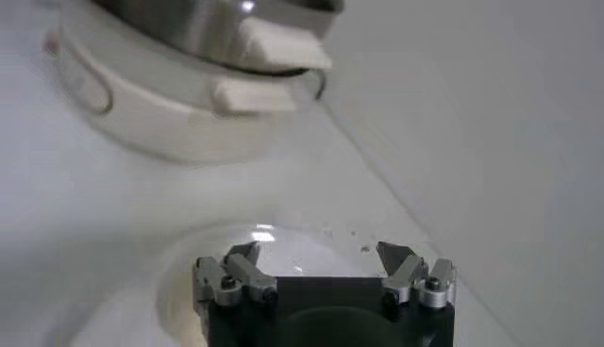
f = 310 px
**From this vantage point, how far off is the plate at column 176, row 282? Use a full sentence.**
The camera depth at the plate at column 176, row 282 is 0.266 metres.

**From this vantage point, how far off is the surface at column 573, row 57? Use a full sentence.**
The camera depth at the surface at column 573, row 57 is 0.370 metres.

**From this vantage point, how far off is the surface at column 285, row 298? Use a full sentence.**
The camera depth at the surface at column 285, row 298 is 0.150 metres.

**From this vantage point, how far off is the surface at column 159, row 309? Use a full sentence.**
The camera depth at the surface at column 159, row 309 is 0.249 metres.

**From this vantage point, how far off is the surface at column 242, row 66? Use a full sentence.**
The camera depth at the surface at column 242, row 66 is 0.294 metres.

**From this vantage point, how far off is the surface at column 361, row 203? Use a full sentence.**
The camera depth at the surface at column 361, row 203 is 0.496 metres.

